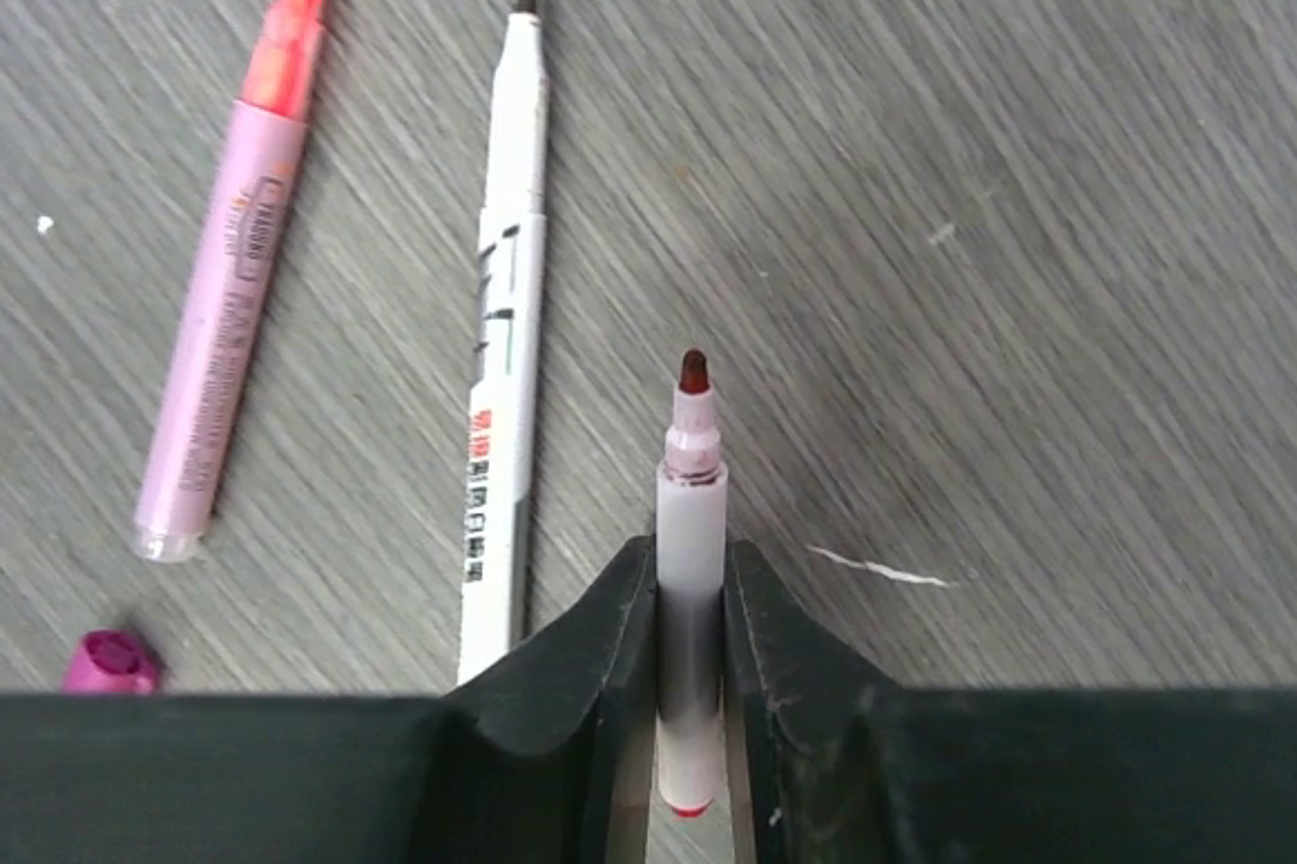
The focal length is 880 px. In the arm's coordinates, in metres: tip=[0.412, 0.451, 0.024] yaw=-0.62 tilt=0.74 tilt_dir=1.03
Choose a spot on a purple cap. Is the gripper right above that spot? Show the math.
Purple cap: pixel (112, 664)
Where the gripper would land: (689, 557)
Offset right in the picture ≈ -0.108 m
Offset up in the picture ≈ -0.022 m
Picture right, in the arm's axes = (cos(yaw), sin(yaw)) = (cos(-0.62), sin(-0.62)) = (0.814, -0.581)
Picture up, in the arm's axes = (-sin(yaw), cos(yaw)) = (0.581, 0.814)
Move = offset right × picture right + offset up × picture up = -0.108 × (0.814, -0.581) + (-0.022) × (0.581, 0.814) = (-0.101, 0.045) m
New position = tip + move = (0.412, 0.451) + (-0.101, 0.045) = (0.311, 0.496) m
Length of the move = √((-0.101)² + 0.045²) = 0.111 m
Lined up (within 0.02 m)? 0.111 ≥ 0.02, so no
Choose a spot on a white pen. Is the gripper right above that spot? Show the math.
White pen: pixel (514, 208)
Where the gripper would land: (689, 557)
Offset right in the picture ≈ -0.026 m
Offset up in the picture ≈ 0.057 m
Picture right, in the arm's axes = (cos(yaw), sin(yaw)) = (cos(-0.62), sin(-0.62)) = (0.814, -0.581)
Picture up, in the arm's axes = (-sin(yaw), cos(yaw)) = (0.581, 0.814)
Move = offset right × picture right + offset up × picture up = -0.026 × (0.814, -0.581) + 0.057 × (0.581, 0.814) = (0.012, 0.062) m
New position = tip + move = (0.412, 0.451) + (0.012, 0.062) = (0.424, 0.513) m
Length of the move = √(0.012² + 0.062²) = 0.063 m
Lined up (within 0.02 m)? 0.063 ≥ 0.02, so no
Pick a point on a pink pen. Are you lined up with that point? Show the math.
Pink pen: pixel (264, 130)
Where the gripper would land: (689, 557)
Offset right in the picture ≈ -0.066 m
Offset up in the picture ≈ 0.071 m
Picture right, in the arm's axes = (cos(yaw), sin(yaw)) = (cos(-0.62), sin(-0.62)) = (0.814, -0.581)
Picture up, in the arm's axes = (-sin(yaw), cos(yaw)) = (0.581, 0.814)
Move = offset right × picture right + offset up × picture up = -0.066 × (0.814, -0.581) + 0.071 × (0.581, 0.814) = (-0.012, 0.096) m
New position = tip + move = (0.412, 0.451) + (-0.012, 0.096) = (0.400, 0.547) m
Length of the move = √((-0.012)² + 0.096²) = 0.097 m
Lined up (within 0.02 m)? 0.097 ≥ 0.02, so no
